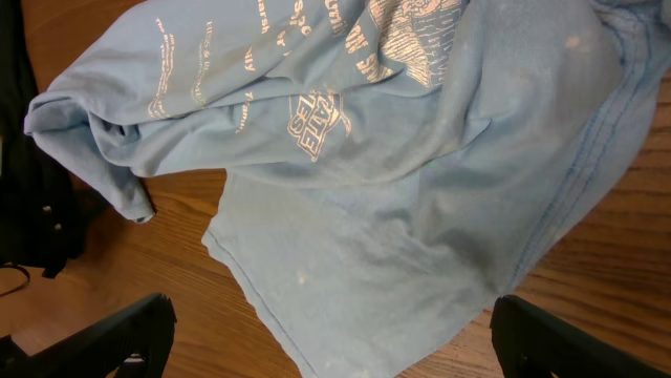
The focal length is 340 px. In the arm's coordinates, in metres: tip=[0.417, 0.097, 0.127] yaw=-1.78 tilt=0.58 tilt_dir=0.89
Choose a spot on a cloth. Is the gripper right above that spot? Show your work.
Cloth: at (423, 127)
Spot straight below the gripper: (444, 212)
Offset right in the image ≈ -0.015 m
Offset up in the image ≈ 0.051 m
Image right, in the arm's axes = (cos(yaw), sin(yaw)) = (cos(-1.78), sin(-1.78)) = (-0.208, -0.978)
Image up, in the arm's axes = (-sin(yaw), cos(yaw)) = (0.978, -0.208)
Move = offset right × image right + offset up × image up = -0.015 × (-0.208, -0.978) + 0.051 × (0.978, -0.208) = (0.053, 0.004) m
Goal = tip + move = (0.417, 0.097) + (0.053, 0.004) = (0.470, 0.101) m
Length of the move = √(0.053² + 0.004²) = 0.053 m
Lined up (within 0.02 m)? 0.053 ≥ 0.02, so no
